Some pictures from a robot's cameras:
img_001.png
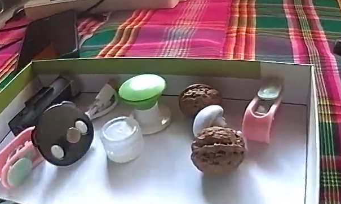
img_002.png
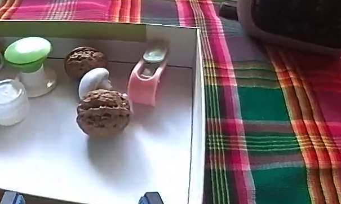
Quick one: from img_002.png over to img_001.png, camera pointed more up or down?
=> up
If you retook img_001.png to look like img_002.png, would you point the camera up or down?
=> down
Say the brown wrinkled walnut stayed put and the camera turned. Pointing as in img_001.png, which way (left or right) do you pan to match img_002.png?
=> right
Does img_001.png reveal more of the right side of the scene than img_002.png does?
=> no
